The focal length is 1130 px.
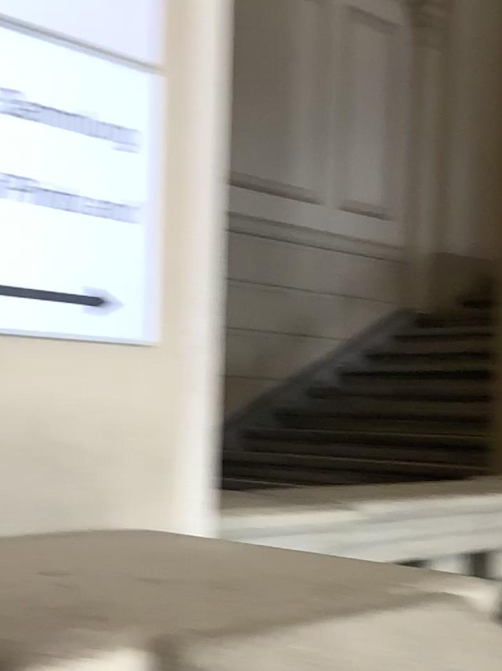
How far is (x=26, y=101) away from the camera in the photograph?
1.13 meters

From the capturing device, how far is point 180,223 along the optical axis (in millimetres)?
1209

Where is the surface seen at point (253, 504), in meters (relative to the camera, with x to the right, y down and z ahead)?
(0.00, 0.22, 1.47)

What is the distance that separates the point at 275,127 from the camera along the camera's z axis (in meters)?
1.31

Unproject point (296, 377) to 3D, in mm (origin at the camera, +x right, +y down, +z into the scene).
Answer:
(55, 51, 1363)

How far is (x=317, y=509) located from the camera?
1.63 metres

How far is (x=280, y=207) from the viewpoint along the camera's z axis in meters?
1.32

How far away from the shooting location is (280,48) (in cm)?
133

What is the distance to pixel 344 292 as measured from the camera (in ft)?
4.80

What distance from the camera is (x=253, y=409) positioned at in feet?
4.31

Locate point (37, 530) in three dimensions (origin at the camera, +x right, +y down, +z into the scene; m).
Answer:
(-0.21, 0.19, 1.11)

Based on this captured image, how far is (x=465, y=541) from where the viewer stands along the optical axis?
1.93 metres
